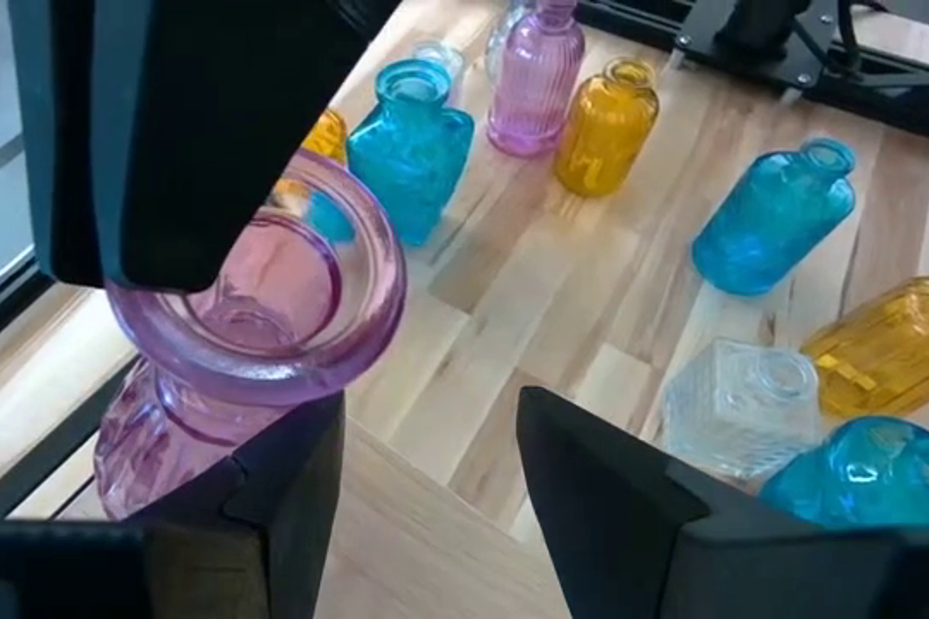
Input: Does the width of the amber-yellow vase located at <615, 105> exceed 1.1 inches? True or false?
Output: True
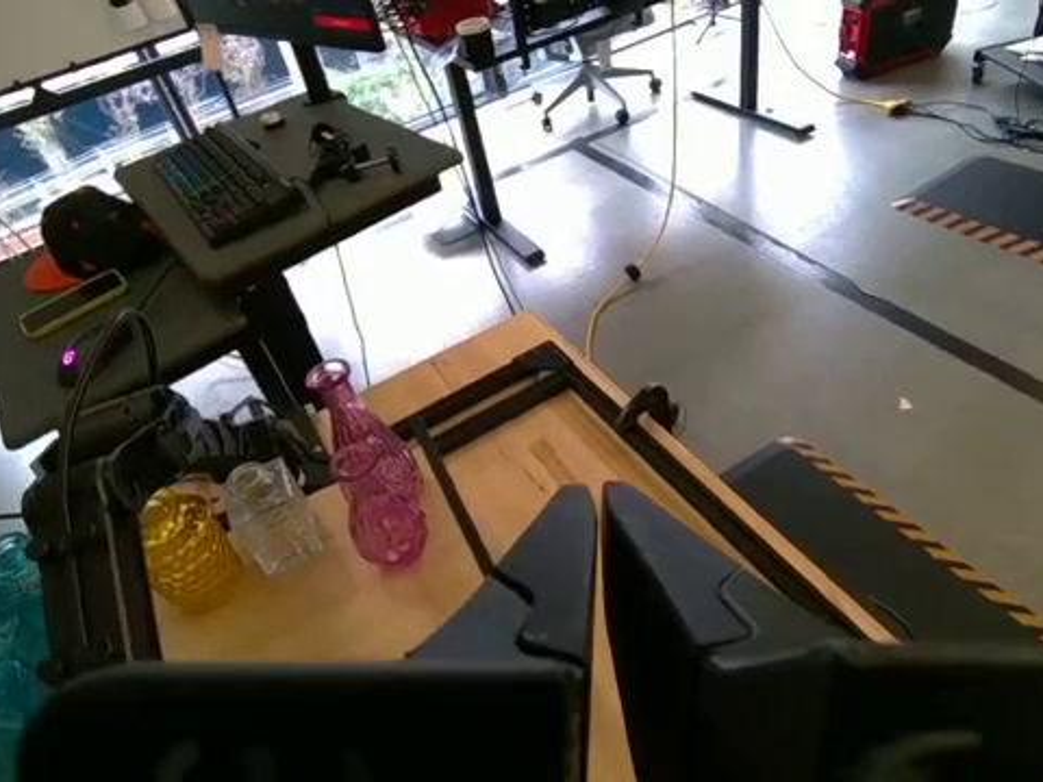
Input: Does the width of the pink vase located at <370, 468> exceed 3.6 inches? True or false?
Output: False
